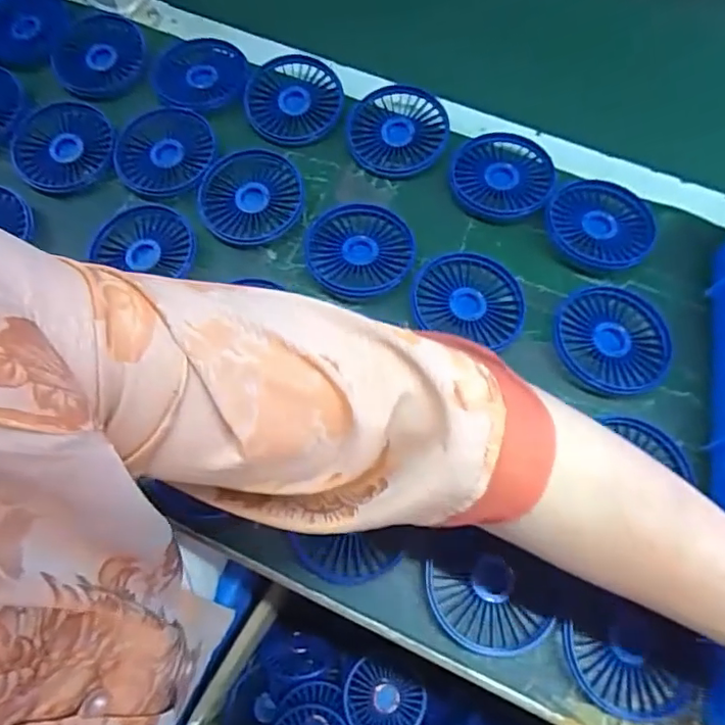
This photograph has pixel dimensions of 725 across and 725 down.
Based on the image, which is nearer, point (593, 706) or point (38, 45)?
point (593, 706)

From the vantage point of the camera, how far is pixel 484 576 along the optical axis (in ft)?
1.233

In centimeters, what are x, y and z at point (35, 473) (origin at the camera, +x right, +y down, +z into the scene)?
(-9.3, 3.1, 16.3)

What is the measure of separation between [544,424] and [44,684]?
0.226 m

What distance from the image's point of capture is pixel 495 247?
47.4 cm

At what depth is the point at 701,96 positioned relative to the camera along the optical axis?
831mm

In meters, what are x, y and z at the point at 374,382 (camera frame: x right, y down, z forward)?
(0.005, 0.008, 0.220)

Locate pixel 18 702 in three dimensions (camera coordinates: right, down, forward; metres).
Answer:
(-0.129, 0.127, 0.214)

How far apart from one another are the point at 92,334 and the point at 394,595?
0.917ft

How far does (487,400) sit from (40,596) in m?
0.174

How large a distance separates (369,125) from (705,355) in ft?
1.090

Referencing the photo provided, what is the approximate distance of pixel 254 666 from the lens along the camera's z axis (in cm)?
64.4

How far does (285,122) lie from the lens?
515 mm

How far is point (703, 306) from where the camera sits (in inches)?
17.27

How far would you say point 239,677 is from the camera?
0.628 metres

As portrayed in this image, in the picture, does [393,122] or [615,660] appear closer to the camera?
[615,660]

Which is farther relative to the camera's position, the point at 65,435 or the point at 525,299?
the point at 525,299

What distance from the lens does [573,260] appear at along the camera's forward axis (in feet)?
1.498

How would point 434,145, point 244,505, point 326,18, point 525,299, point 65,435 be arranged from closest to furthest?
point 65,435
point 244,505
point 525,299
point 434,145
point 326,18

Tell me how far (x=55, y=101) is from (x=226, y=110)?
163mm

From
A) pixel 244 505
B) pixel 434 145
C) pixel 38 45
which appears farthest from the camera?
pixel 38 45

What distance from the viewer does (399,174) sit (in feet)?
1.621

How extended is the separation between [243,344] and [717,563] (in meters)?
0.216
